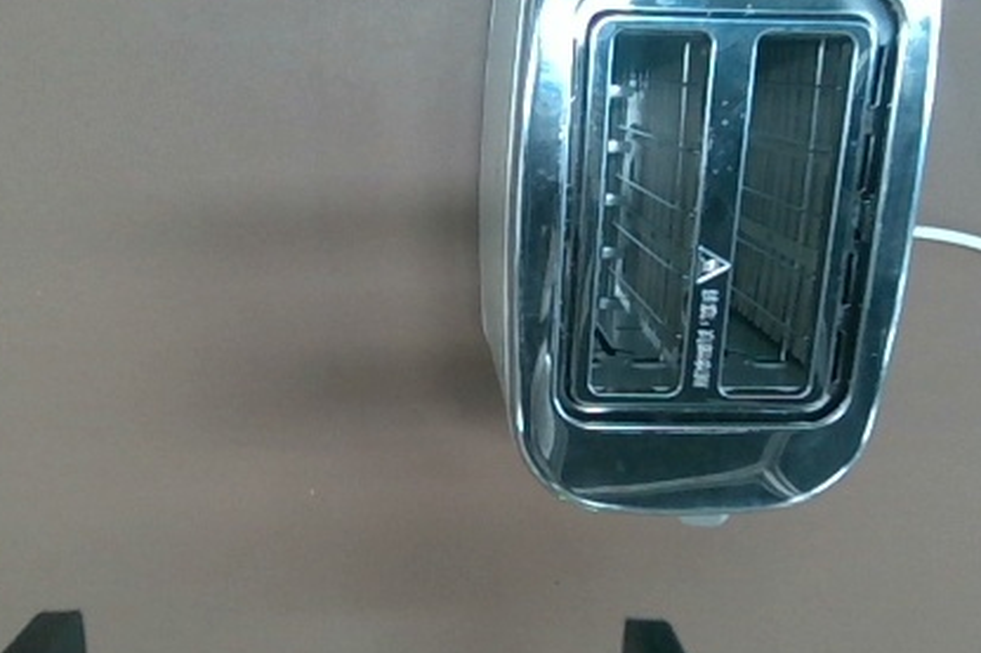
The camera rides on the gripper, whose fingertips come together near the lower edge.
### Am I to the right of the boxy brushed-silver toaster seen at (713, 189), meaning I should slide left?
No.

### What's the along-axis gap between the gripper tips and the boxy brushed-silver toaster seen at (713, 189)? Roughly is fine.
Close to 19 centimeters.

